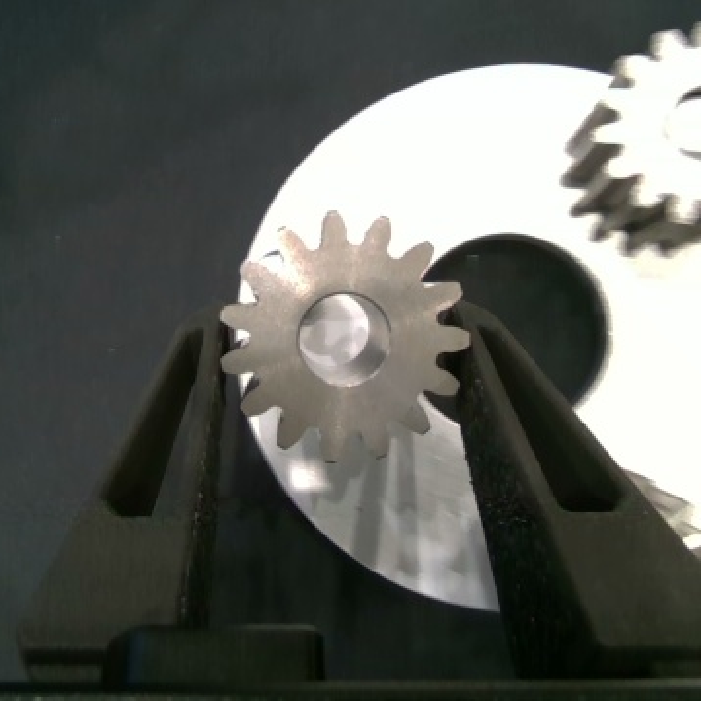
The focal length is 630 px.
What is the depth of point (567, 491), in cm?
8.8
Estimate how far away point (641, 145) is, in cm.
13.1
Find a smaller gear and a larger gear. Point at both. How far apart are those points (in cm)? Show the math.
Smaller gear: pixel (688, 158), depth ≈ 12.8 cm
Larger gear: pixel (347, 400), depth ≈ 10.4 cm
Difference across the image ≈ 8.6 cm
Depth difference = 12.8 - 10.4 = 2.4 cm
Distance = √(difference across the image² + depth difference²) = √(8.6² + 2.4²) = 8.9 cm
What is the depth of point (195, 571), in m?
0.074
